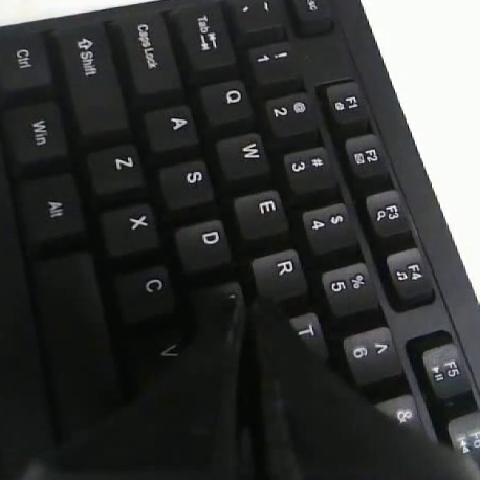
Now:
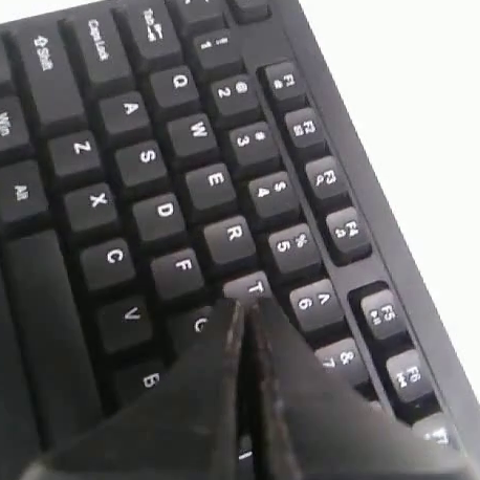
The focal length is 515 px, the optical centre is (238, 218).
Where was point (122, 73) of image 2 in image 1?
[170, 85]
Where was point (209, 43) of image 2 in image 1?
[266, 56]
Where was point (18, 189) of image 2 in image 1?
[52, 205]
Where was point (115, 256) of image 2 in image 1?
[154, 285]
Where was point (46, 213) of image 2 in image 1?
[82, 233]
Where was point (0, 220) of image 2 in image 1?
[31, 238]
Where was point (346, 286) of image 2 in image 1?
[404, 334]
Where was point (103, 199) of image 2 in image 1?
[143, 222]
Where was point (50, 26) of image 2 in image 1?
[96, 28]
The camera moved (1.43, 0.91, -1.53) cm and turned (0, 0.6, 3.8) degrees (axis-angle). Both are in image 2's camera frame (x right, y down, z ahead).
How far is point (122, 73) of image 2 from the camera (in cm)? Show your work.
Match in image 1: (170, 85)
Lens distortion: small
Without the rotation = (170, 85) rotated by (0, -0.6, -3.8) degrees = (156, 90)
Disparity in x = 156 - 122 = 34 px
Pixels from centre = 156 - 238 = -82 px
Depth = (focal length · move right - pixels from centre · move ahead) / disparity = (515 · 1.43 - (-82) · (-1.53)) / 34 = (736.45 - 125.46) / 34 = 610.99 / 34 = 18.0 cm
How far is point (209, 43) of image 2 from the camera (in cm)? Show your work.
Match in image 1: (266, 56)
Lens distortion: small
Without the rotation = (266, 56) rotated by (0, -0.6, -3.8) degrees = (250, 55)
Disparity in x = 250 - 209 = 41 px
Pixels from centre = 250 - 238 = 12 px
Depth = (focal length · move right - pixels from centre · move ahead) / disparity = (515 · 1.43 - 12 · (-1.53)) / 41 = (736.45 - (-18.36)) / 41 = 754.81 / 41 = 18.4 cm
